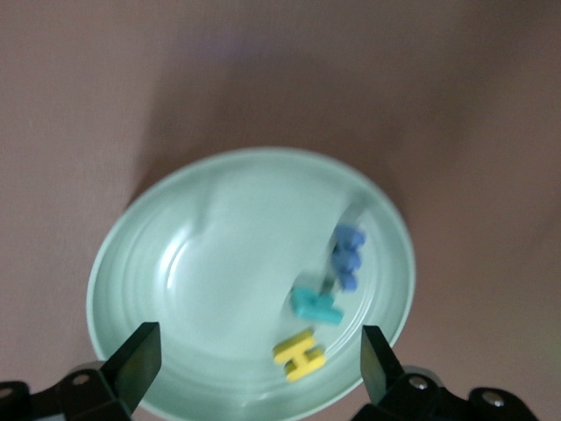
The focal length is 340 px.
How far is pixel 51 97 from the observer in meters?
0.172

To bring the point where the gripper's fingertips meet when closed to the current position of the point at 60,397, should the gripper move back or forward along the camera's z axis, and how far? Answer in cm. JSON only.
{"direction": "back", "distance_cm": 6.6}

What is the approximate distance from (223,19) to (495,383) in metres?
0.380

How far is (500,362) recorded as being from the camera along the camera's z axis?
31.2 centimetres

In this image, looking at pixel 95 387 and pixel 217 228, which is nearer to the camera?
pixel 95 387

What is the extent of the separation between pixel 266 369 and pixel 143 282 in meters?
0.113

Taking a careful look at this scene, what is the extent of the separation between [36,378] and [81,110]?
0.179 metres

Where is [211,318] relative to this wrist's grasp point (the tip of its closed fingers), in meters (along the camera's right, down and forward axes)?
(-0.038, 0.009, 0.067)

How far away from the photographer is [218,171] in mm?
186

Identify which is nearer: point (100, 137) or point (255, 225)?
point (100, 137)

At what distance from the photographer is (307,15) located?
0.600ft

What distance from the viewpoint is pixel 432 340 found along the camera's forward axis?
0.284 metres

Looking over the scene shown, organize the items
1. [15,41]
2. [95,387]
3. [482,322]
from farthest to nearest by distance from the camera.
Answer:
[482,322] → [15,41] → [95,387]

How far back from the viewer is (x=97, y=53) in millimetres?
170

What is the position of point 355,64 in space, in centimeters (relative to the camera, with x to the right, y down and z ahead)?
(4.2, -8.7, 19.7)

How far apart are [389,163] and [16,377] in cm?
28.1

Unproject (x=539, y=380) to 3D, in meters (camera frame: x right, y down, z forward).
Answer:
(0.252, 0.163, 0.332)

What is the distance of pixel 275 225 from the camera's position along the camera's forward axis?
8.54 inches

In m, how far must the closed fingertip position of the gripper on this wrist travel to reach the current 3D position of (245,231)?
0.073

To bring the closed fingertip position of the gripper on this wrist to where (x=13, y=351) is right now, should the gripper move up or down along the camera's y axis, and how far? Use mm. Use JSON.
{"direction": "down", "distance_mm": 24}

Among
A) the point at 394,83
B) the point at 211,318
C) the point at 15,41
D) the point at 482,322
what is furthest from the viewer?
the point at 482,322

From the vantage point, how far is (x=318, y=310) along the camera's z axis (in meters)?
0.218

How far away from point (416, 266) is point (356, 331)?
6.7cm

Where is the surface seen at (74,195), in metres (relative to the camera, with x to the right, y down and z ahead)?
(-0.118, -0.011, 0.190)

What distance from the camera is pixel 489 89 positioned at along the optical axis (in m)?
0.218

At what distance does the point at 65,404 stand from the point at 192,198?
120mm

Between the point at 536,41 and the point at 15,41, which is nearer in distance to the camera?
the point at 15,41
